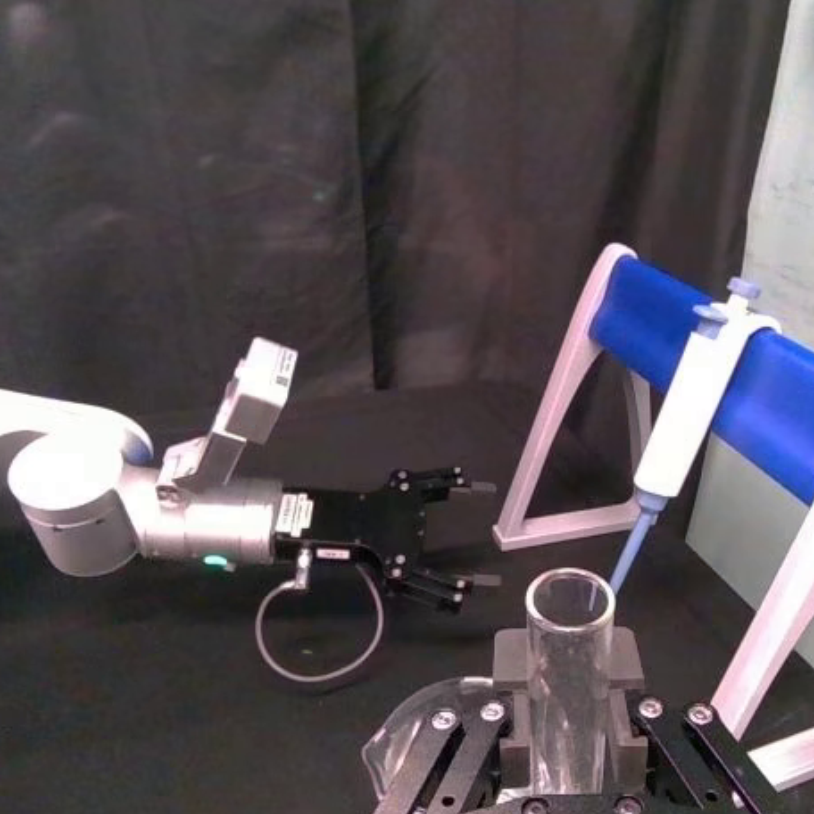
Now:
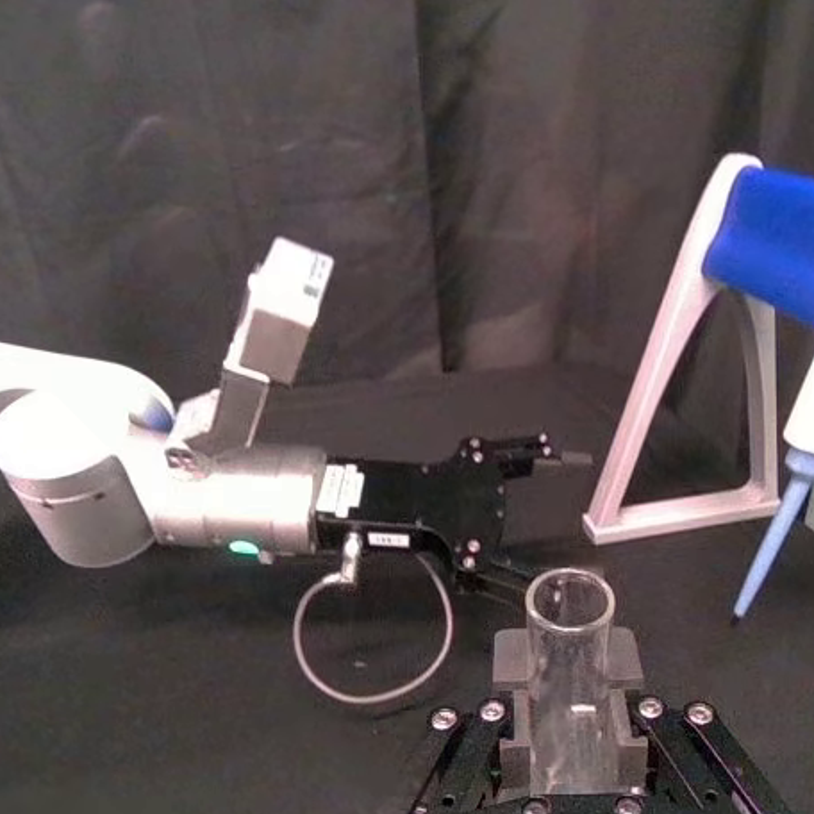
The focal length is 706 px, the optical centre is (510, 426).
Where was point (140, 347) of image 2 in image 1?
[95, 363]
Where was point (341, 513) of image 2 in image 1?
[295, 533]
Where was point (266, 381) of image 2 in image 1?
[244, 441]
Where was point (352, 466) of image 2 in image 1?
[303, 495]
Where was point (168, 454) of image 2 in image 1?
[158, 489]
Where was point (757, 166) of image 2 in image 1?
[632, 256]
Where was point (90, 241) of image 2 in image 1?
[49, 270]
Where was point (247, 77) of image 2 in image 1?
[201, 130]
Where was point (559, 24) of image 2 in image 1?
[483, 92]
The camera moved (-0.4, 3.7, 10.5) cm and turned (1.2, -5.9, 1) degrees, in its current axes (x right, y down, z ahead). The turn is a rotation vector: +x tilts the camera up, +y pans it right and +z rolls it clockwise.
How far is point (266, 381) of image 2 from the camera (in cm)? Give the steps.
Match in image 1: (244, 441)
Lens distortion: small
Corrected for the turn = (244, 441) rotated by (-1.2, 5.9, -1) degrees = (324, 459)
Shift in y = 459 − 381 = 78 px
Pixels from centre = 459 − 426 = 33 px
Depth = (focal length × move down − pixels from centre × move ahead) / shift = (706 × 3.7 − 33 × 10.5) / 78 = (2612.2 − 346.5) / 78 = 2265.7 / 78 = 29.0 cm
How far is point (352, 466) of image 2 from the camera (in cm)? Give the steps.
Match in image 1: (303, 495)
Lens distortion: small
Corrected for the turn = (303, 495) rotated by (-1.2, 5.9, -1) degrees = (381, 511)
Shift in y = 511 − 466 = 45 px
Pixels from centre = 511 − 426 = 85 px
Depth = (focal length × move down − pixels from centre × move ahead) / shift = (706 × 3.7 − 85 × 10.5) / 45 = (2612.2 − 892.5) / 45 = 1719.7 / 45 = 38.2 cm
